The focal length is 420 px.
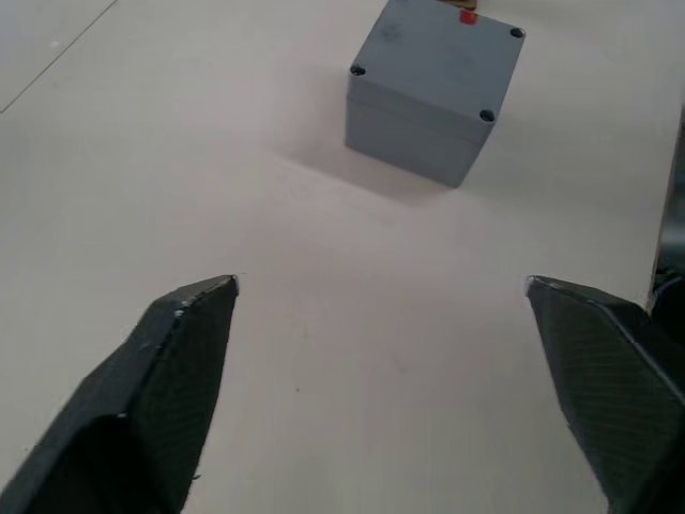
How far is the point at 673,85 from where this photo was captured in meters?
0.289

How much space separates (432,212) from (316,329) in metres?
0.096

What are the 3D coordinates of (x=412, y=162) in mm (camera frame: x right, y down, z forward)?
(40, -54, 241)

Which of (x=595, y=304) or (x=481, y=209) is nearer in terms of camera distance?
(x=595, y=304)

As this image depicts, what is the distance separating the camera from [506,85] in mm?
213

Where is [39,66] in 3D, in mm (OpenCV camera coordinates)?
(-199, -124, 269)

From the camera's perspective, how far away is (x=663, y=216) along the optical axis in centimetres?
24.7

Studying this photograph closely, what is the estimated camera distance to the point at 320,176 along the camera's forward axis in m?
0.247

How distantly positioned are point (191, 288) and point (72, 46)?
0.935 feet

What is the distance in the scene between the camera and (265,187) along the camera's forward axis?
24.0 centimetres

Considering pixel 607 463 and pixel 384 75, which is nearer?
pixel 607 463

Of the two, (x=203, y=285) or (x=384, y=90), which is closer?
(x=203, y=285)

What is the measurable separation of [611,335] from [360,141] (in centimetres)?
19.5

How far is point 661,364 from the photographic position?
0.061 metres

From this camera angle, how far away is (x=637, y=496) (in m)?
0.063

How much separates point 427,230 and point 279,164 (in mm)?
95

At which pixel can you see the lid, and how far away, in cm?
[439, 58], 21.5 cm

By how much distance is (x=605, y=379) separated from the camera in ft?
0.231
